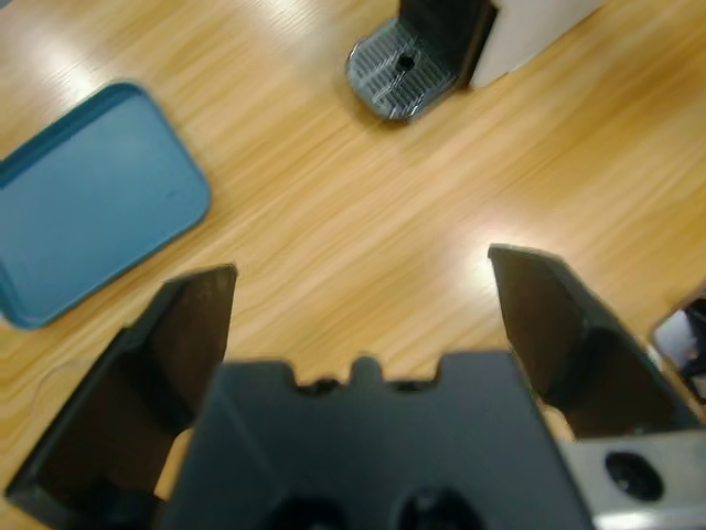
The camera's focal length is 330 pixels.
Pixel column 578, row 388 lies at roughly 80 mm from the camera.
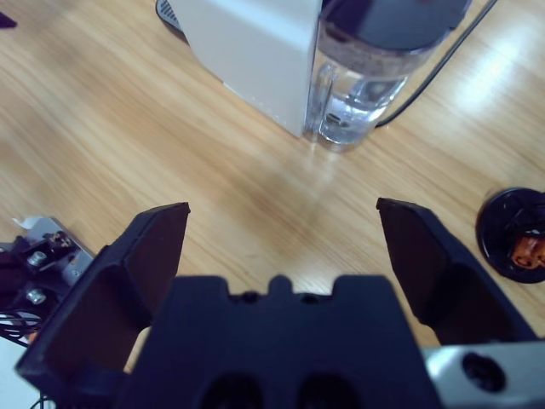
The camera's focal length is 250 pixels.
Pixel column 314, row 250 lies at roughly 300 mm from the camera.
